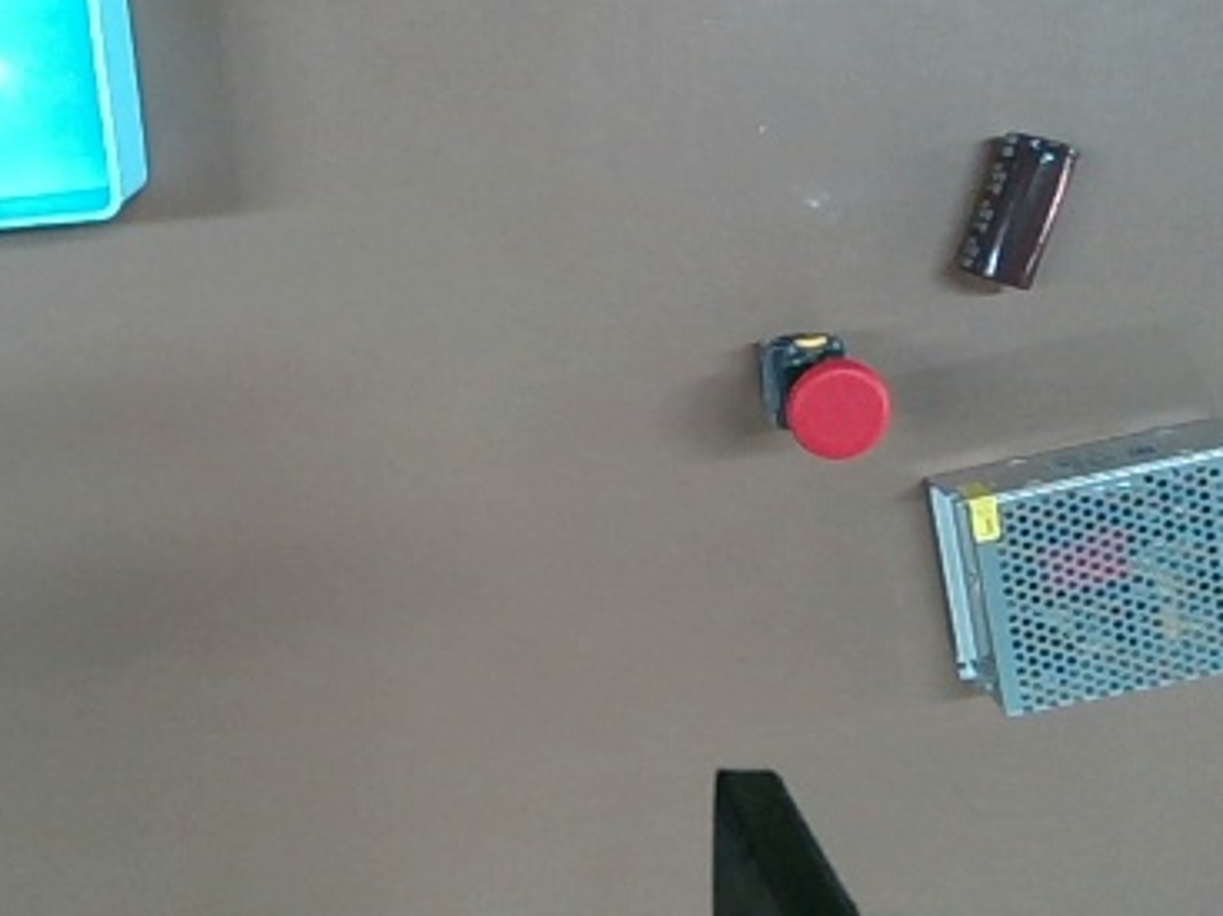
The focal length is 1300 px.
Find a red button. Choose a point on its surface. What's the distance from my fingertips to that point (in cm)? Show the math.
Where the fingertips would meet: pixel (339, 805), depth ≈ 16.4 cm
Red button: pixel (844, 401), depth ≈ 49.0 cm
Ahead = object depth − fingertip depth = 49.0 − 16.4 = 32.6 cm
Right of the fingertips ≈ 17.2 cm
Down from the fingertips ≈ -3.0 cm
Straight-line distance = √(ahead² + right² + down²) = √(32.6² + 17.2² + (-3.0)²) = 37.0 cm
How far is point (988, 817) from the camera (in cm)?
59.3
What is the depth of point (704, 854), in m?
0.602
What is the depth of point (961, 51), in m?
0.542
